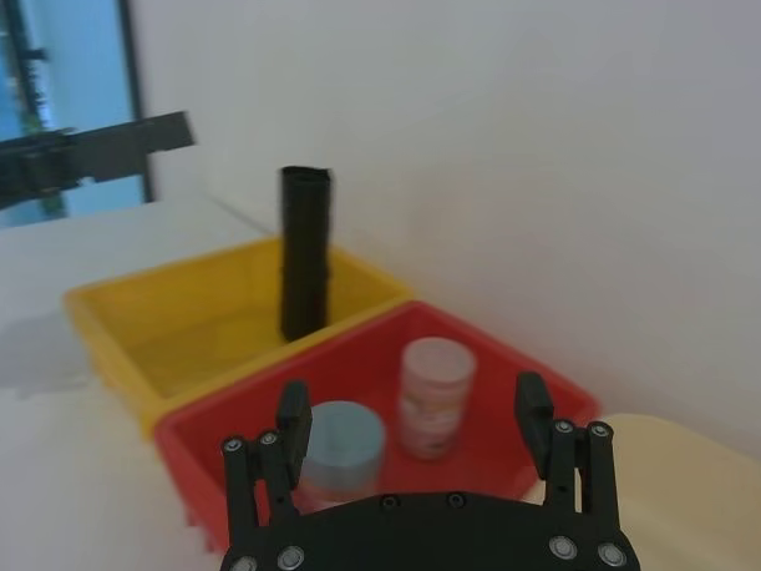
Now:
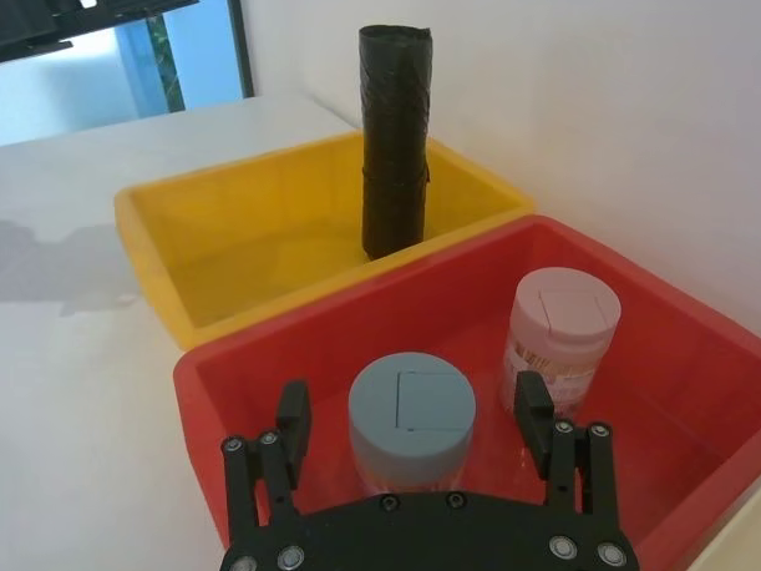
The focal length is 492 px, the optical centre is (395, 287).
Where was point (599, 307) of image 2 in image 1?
[461, 362]
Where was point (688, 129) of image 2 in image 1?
[508, 240]
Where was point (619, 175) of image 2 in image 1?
[469, 269]
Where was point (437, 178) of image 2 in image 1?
[337, 274]
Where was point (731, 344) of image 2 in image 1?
[544, 380]
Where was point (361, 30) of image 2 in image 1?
[279, 170]
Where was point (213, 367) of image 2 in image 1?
[184, 427]
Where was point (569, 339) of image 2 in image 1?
[442, 384]
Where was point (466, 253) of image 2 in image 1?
[366, 331]
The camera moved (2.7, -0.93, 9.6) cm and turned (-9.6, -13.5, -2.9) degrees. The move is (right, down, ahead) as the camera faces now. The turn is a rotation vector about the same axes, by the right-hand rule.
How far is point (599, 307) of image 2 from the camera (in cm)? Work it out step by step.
Match in image 1: (461, 362)
Lens distortion: small
Corrected for the turn = (461, 362) rotated by (9.6, 13.5, 2.9) degrees = (582, 287)
Shift in y = 287 − 307 = -20 px
Pixels from centre = 287 − 287 = 0 px
Depth = (focal length × move down − pixels from centre × move ahead) / shift = (492 × (-0.93) − 0 × 9.6) / (-20) = (-457.56 − 0) / (-20) = -457.56 / (-20) = 22.9 cm
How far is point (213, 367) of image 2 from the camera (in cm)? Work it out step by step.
Match in image 1: (184, 427)
Lens distortion: small
Corrected for the turn = (184, 427) rotated by (9.6, 13.5, 2.9) degrees = (311, 328)
Shift in x = 311 − 213 = 98 px
Pixels from centre = 311 − 395 = -84 px
Depth = (focal length × move right − pixels from centre × move ahead) / shift = (492 × 2.7 − (-84) × 9.6) / 98 = (1328.4 − (-806.4)) / 98 = 2134.8 / 98 = 21.8 cm
